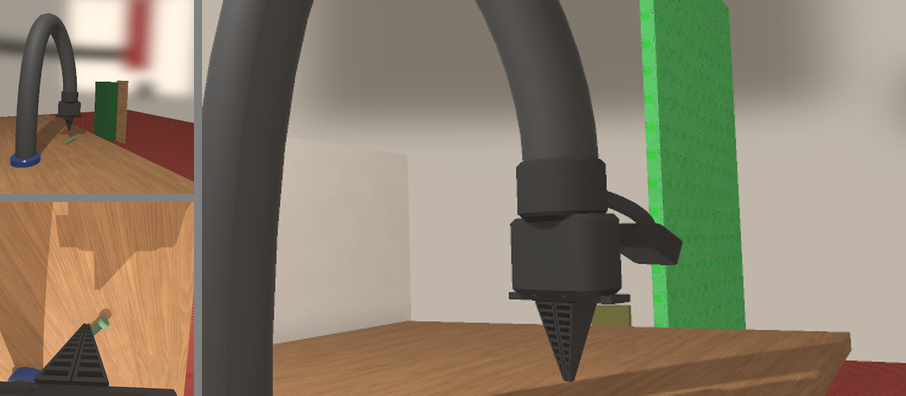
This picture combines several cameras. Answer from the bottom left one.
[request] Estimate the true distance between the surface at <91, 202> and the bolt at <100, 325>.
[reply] about 14.6 centimetres
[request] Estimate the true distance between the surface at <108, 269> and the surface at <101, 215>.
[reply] about 5.6 centimetres
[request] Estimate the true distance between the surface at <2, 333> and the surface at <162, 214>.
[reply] about 30.5 centimetres
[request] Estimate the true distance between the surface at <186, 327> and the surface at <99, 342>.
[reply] about 15.0 centimetres
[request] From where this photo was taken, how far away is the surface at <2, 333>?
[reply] about 18.8 centimetres
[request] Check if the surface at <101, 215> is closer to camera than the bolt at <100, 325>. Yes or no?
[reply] yes
